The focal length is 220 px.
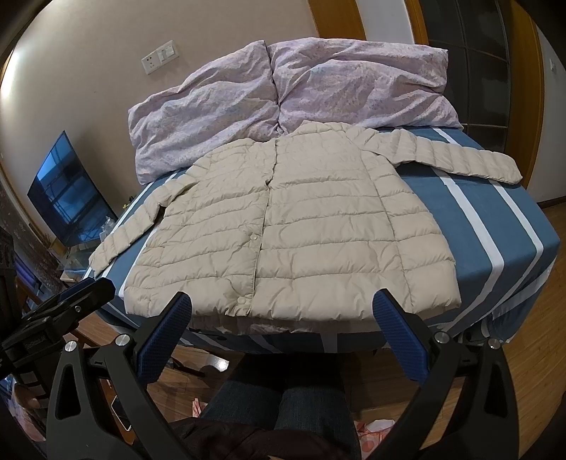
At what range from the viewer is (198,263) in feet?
0.98

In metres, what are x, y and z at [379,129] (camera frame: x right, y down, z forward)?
(0.291, -0.301, 0.559)

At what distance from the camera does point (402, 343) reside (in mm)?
74

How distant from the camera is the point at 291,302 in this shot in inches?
9.03

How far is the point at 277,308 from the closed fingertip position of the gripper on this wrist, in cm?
11.3

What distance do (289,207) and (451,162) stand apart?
1.206ft

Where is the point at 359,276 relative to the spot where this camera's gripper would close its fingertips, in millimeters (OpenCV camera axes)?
(86, 16, 103)

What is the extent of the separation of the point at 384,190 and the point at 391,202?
0.03m

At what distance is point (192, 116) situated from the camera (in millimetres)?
641

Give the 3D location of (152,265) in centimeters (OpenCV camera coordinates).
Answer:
(-23.6, 6.4, 34.2)

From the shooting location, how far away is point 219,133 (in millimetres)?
665

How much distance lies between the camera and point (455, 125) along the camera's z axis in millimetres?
488

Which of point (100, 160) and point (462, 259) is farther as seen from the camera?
point (100, 160)

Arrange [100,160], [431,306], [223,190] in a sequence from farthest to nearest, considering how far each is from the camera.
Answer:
[100,160], [223,190], [431,306]

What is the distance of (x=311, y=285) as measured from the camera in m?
0.24

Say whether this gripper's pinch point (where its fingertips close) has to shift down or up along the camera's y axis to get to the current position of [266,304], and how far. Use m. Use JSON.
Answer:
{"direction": "down", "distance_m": 0.048}

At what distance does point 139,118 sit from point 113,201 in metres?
0.68

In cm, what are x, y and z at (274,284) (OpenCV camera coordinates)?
(-0.9, 6.4, 25.1)

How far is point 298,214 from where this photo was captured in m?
0.33

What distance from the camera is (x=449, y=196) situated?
0.31 metres

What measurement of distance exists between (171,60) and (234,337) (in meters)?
0.95

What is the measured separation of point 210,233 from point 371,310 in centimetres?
26.9

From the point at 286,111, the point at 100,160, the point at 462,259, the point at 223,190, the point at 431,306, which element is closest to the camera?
the point at 431,306

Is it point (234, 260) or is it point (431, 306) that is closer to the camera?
point (431, 306)

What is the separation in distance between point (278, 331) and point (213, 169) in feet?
1.58

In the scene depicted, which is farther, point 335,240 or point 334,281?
point 335,240

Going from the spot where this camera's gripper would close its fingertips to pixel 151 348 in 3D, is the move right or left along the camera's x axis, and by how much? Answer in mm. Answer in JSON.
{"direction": "left", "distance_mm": 54}
